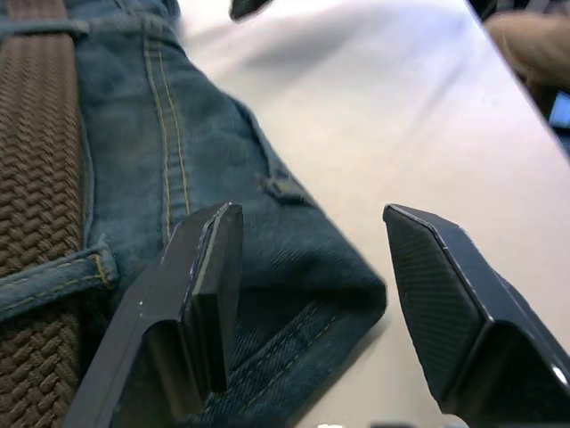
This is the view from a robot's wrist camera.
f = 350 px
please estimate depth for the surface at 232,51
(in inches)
9.5 inches

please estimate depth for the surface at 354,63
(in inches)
9.0 inches

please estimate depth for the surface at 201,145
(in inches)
6.6 inches

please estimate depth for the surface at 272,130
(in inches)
7.0 inches

